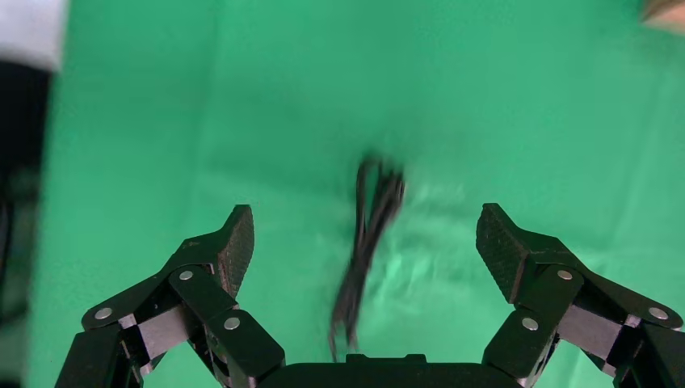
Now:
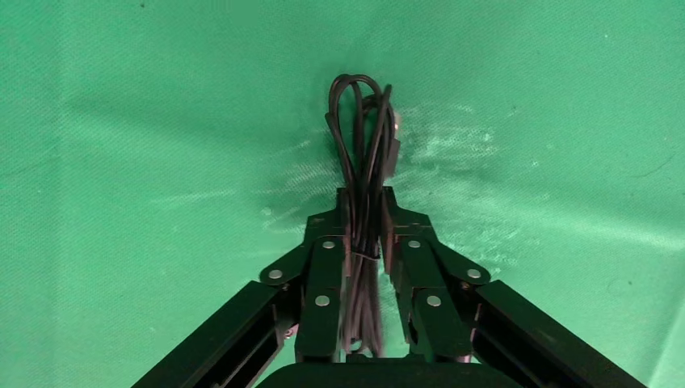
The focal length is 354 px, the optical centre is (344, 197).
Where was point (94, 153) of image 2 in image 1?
[209, 192]
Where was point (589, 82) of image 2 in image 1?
[513, 149]
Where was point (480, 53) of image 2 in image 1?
[445, 133]
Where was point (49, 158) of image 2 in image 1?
[182, 195]
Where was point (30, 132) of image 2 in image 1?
[173, 180]
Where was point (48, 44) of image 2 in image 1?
[191, 129]
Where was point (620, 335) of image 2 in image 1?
hidden
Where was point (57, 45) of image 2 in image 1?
[195, 129]
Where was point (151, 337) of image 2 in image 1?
hidden
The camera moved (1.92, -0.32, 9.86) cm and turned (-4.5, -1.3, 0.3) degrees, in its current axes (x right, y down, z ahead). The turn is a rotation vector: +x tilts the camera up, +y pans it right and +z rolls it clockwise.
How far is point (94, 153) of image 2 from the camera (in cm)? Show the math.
Match in image 1: (209, 192)
Lens distortion: small
Corrected for the turn = (209, 192) rotated by (4.5, 1.3, -0.3) degrees = (217, 165)
Parallax in x = 217 - 94 = 123 px
Pixels from centre = 217 - 344 = -127 px
Depth = (focal length × move right - pixels from centre × move ahead) / parallax = (354 × 1.92 - (-127) × 9.86) / 123 = (679.68 - (-1252.22)) / 123 = 1931.9 / 123 = 15.7 cm
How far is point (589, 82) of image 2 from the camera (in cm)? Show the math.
Match in image 1: (513, 149)
Lens distortion: small
Corrected for the turn = (513, 149) rotated by (4.5, 1.3, -0.3) degrees = (525, 119)
Parallax in x = 525 - 589 = -64 px
Pixels from centre = 525 - 344 = 181 px
Depth = (focal length × move right - pixels from centre × move ahead) / parallax = (354 × 1.92 - 181 × 9.86) / (-64) = (679.68 - 1784.66) / (-64) = -1104.98 / (-64) = 17.3 cm
